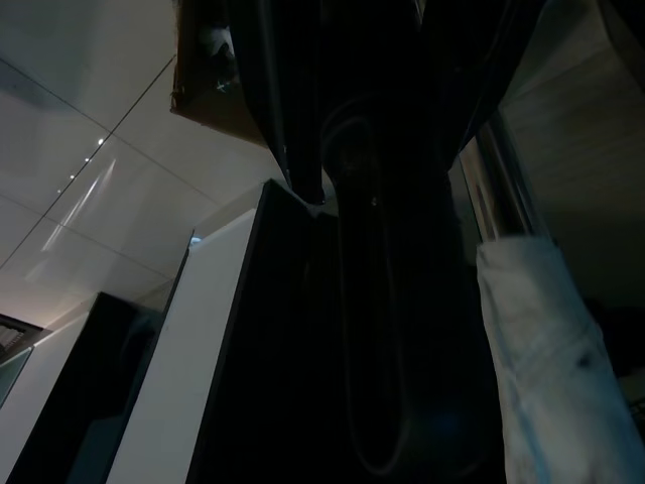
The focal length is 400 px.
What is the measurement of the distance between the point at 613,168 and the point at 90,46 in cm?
120.5

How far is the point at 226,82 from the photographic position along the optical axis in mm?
752

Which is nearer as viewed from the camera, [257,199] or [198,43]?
[198,43]

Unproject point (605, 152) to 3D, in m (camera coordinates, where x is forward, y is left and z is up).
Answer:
(0.914, -0.650, 0.222)

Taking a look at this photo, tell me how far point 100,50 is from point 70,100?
7.01 inches

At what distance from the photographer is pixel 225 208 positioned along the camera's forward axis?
1181mm

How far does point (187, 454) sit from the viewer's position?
755mm

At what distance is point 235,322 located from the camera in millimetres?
855

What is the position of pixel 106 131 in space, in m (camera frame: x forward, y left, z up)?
(1.004, 0.548, 0.297)

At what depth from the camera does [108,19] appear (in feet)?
2.57

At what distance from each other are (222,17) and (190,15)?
0.189ft

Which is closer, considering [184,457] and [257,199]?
[184,457]

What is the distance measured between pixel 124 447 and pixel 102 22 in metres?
0.92

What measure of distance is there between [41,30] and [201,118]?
1.365ft

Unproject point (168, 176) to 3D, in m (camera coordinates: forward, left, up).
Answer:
(1.118, 0.432, 0.202)

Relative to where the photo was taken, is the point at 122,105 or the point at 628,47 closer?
the point at 628,47

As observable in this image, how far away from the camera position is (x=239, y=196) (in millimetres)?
1149

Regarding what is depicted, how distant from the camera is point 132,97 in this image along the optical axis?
0.91 meters

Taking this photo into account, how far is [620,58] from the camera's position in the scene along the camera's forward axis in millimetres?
779

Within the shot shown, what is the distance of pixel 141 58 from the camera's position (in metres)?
0.84

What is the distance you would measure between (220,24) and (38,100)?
1.871ft
